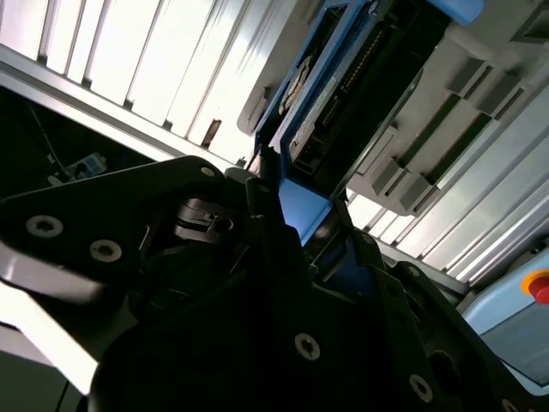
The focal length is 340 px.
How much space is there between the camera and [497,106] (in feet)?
0.92

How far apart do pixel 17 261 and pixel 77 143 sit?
52.26 inches

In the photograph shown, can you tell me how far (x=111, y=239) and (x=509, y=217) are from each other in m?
0.42

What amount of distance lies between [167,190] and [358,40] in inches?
3.41

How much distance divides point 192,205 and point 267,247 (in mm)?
30

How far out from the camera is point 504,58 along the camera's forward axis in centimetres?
28.1

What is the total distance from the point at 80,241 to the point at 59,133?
4.408ft

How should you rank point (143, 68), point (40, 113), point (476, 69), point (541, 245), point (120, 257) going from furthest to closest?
point (40, 113)
point (541, 245)
point (143, 68)
point (476, 69)
point (120, 257)

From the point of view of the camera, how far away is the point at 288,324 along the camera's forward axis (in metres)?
0.07

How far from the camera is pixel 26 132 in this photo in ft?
3.86

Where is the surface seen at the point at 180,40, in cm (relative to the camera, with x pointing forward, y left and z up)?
(28.9, 7.9, 14.0)

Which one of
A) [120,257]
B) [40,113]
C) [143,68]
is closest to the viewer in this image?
[120,257]

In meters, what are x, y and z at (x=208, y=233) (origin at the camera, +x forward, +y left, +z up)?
(0.106, 0.020, -0.009)

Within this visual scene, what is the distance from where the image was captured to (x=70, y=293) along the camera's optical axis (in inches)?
2.48

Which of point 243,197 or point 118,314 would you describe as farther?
point 243,197

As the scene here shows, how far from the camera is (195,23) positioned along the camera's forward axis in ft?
0.93

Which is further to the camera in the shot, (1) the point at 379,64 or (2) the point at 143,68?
(2) the point at 143,68

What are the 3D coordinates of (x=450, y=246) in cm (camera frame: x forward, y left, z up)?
(39.2, -20.6, -4.9)

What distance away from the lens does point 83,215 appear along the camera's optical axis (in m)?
0.07

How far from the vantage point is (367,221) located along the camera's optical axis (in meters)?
0.38

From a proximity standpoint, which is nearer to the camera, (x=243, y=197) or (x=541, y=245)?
(x=243, y=197)

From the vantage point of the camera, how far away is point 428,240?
1.273ft

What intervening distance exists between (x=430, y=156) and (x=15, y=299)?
0.34m
